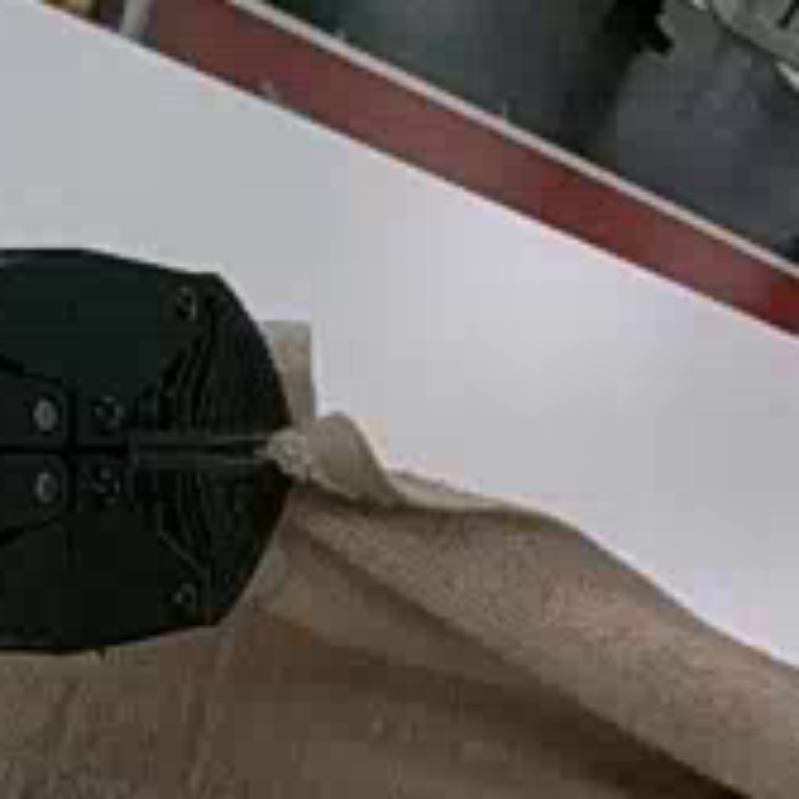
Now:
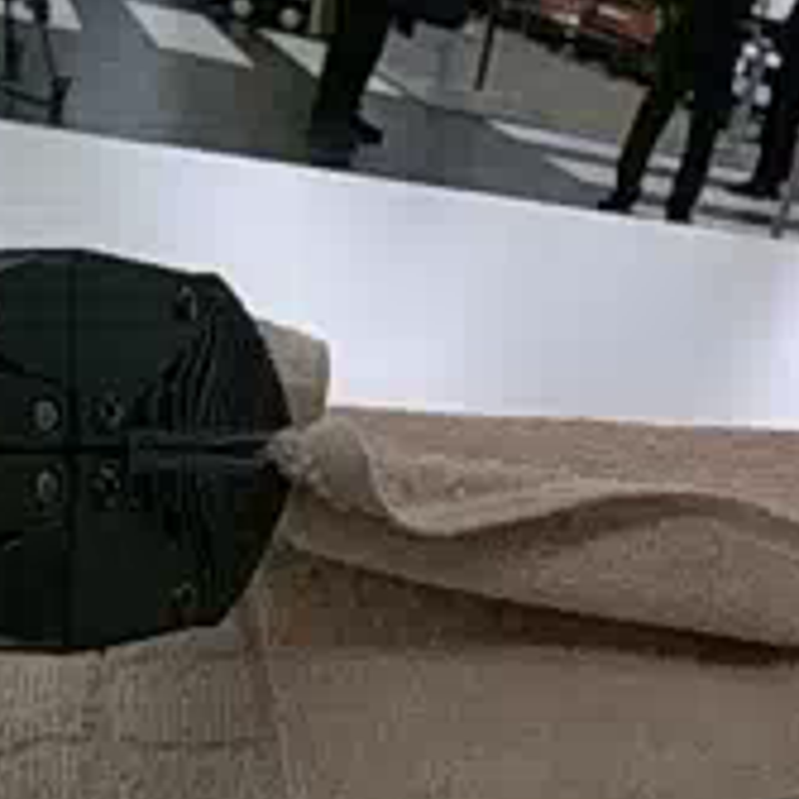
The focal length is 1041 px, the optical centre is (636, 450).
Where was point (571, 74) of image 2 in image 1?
out of view
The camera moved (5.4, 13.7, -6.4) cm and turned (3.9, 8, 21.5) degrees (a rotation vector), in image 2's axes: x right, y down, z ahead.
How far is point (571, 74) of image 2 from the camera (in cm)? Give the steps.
Match in image 1: out of view, so can't triangulate
Depth by eye ≈ 677.6 cm
